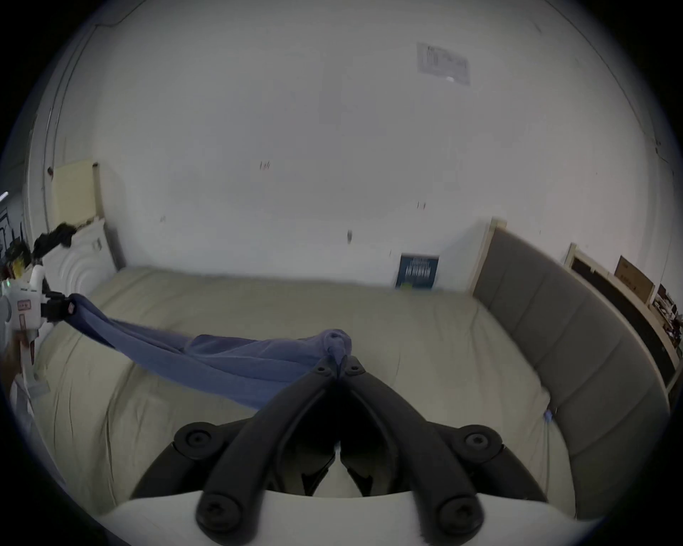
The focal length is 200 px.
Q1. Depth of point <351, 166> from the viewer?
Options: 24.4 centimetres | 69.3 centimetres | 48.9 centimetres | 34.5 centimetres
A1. 69.3 centimetres

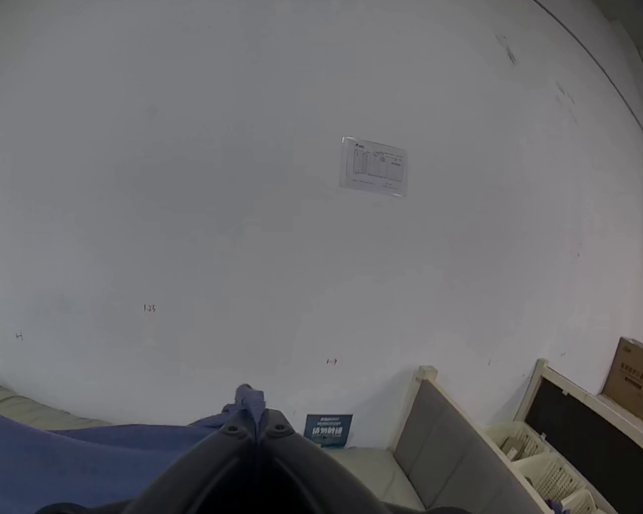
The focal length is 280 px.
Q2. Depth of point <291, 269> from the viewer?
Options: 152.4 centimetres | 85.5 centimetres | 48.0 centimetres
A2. 85.5 centimetres

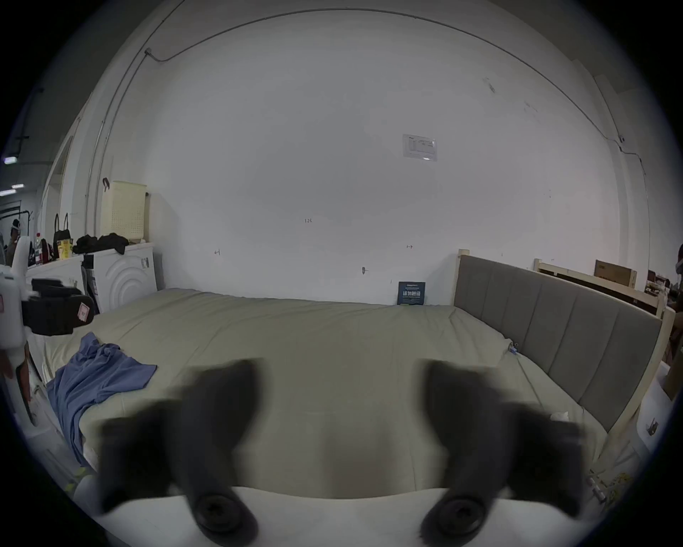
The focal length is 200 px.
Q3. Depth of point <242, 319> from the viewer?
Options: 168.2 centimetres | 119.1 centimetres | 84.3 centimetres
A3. 84.3 centimetres

